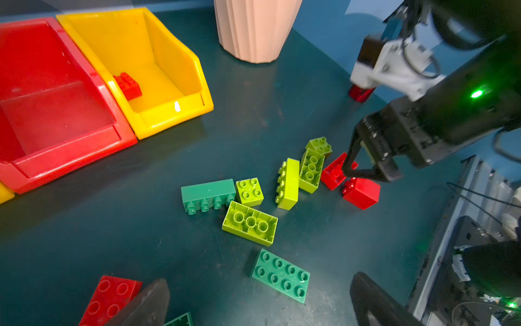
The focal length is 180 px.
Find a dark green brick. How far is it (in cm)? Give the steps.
Location: (285, 270)
Opposite edges: (255, 261), (307, 289)
Size in pixels = sqrt((307 - 255)**2 + (289 - 261)**2) = 59 px
Actual size ~ 6.4 cm
Distance = focal length * actual size / size in pixels = 180 * 6.4 / 59 = 19.5 cm
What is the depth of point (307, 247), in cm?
24.1
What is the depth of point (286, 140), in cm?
31.7
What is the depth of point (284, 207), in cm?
25.5
